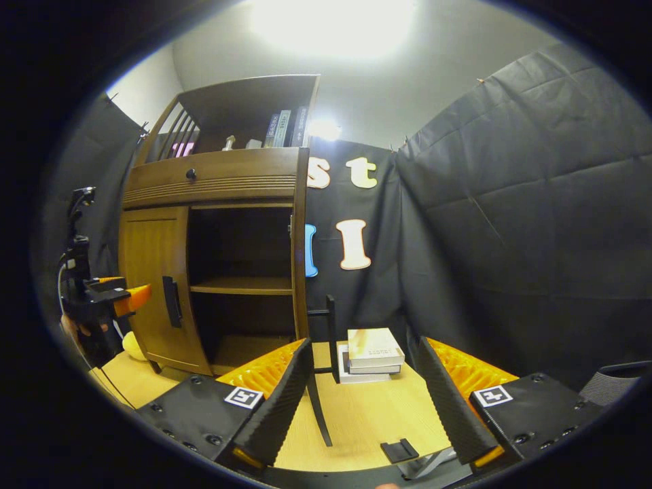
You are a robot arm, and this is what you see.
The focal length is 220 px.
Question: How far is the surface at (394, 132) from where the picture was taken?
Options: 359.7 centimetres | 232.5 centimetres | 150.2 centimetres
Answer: 150.2 centimetres

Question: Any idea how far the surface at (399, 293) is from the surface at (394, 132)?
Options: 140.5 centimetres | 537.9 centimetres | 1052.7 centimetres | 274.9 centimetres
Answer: 140.5 centimetres

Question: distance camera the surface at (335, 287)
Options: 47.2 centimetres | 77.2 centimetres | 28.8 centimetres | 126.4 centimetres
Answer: 126.4 centimetres

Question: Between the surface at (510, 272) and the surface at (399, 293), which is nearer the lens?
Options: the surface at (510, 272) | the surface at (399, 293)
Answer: the surface at (510, 272)

